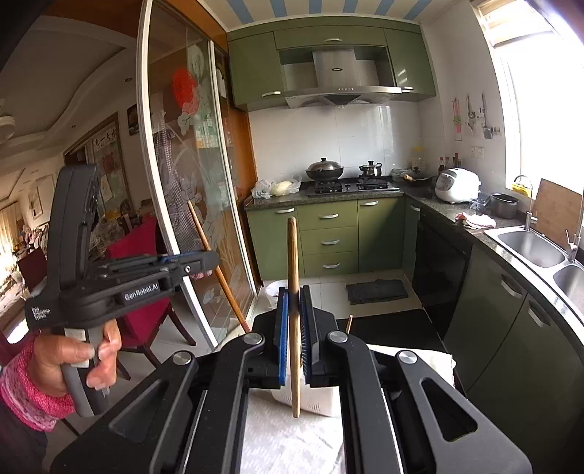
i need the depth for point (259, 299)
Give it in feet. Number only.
6.2
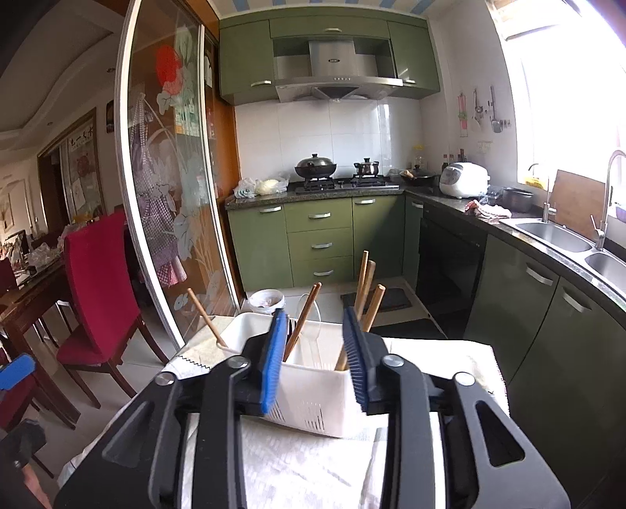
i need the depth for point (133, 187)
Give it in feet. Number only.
2.0
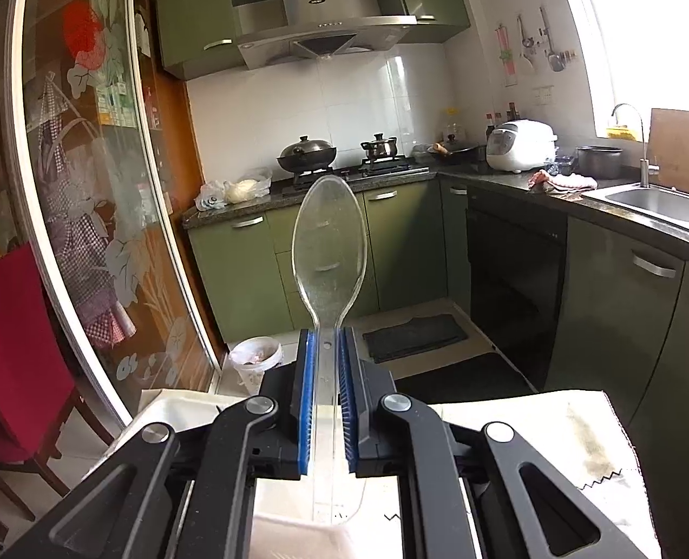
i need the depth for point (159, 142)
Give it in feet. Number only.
4.3
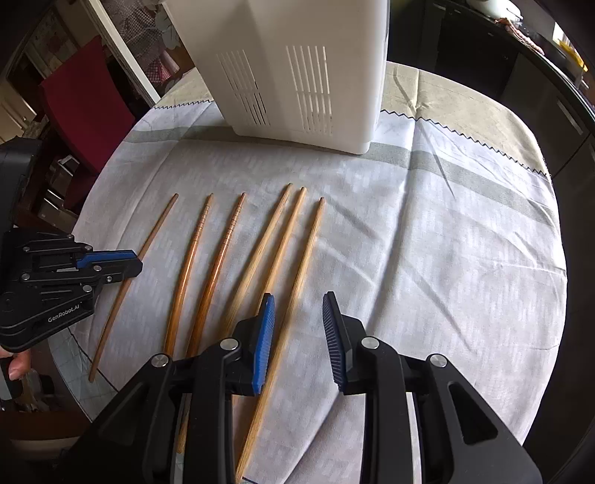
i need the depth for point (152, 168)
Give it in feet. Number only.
0.7
